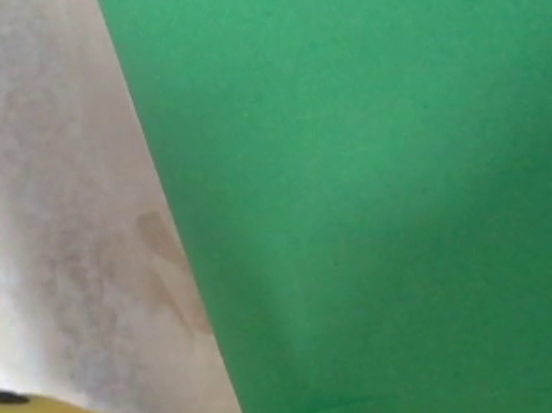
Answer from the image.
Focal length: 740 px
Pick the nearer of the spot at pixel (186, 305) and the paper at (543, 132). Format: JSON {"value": "paper at (543, 132)"}
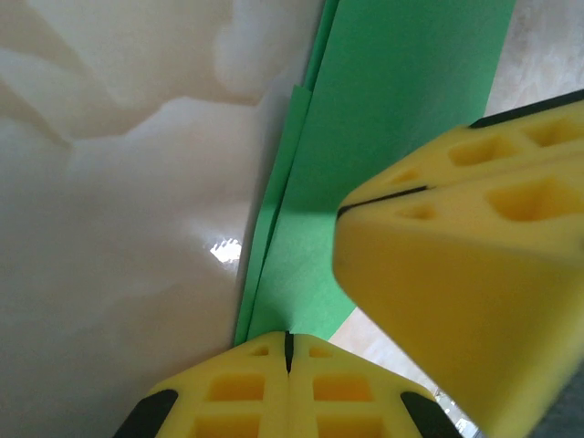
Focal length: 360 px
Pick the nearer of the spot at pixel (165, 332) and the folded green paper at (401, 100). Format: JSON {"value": "spot at pixel (165, 332)"}
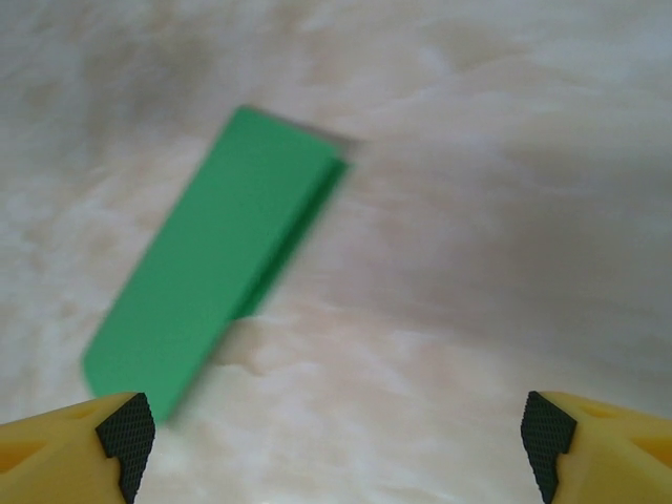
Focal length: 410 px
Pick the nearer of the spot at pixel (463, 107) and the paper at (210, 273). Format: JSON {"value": "spot at pixel (463, 107)"}
